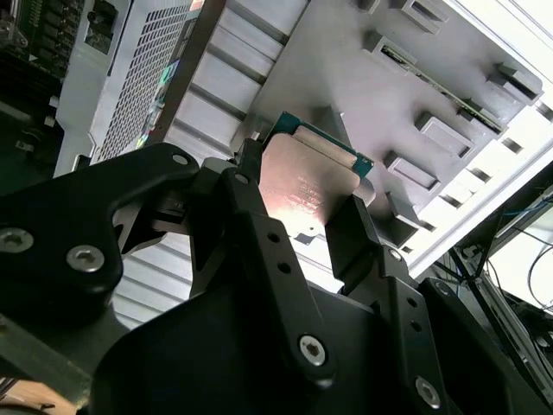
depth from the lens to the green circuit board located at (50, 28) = 275 mm
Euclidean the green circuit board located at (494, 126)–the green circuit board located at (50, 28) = 384 mm
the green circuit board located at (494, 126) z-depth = 300 mm
